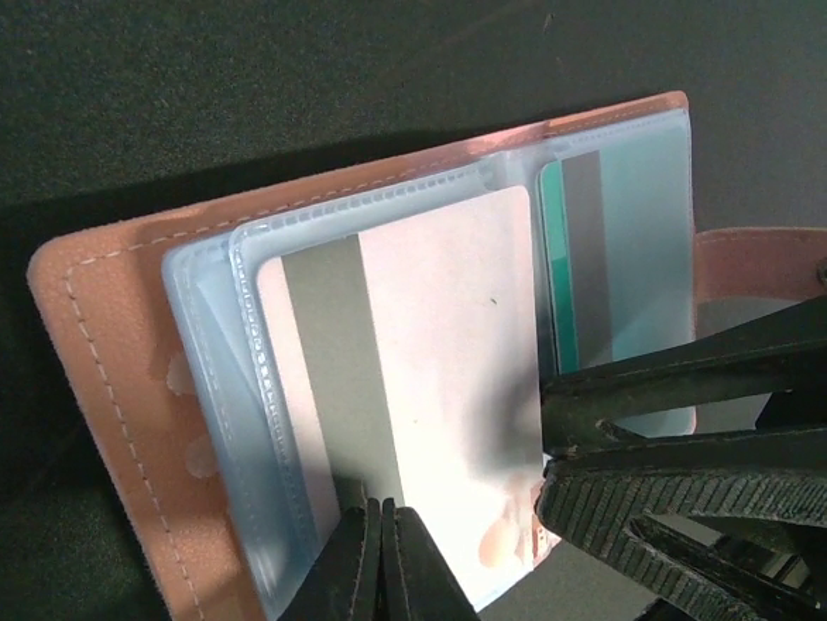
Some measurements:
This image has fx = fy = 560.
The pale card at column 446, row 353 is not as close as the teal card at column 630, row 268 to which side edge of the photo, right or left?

Right.

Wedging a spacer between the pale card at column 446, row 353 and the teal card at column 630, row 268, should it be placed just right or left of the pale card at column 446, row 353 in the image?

Right.

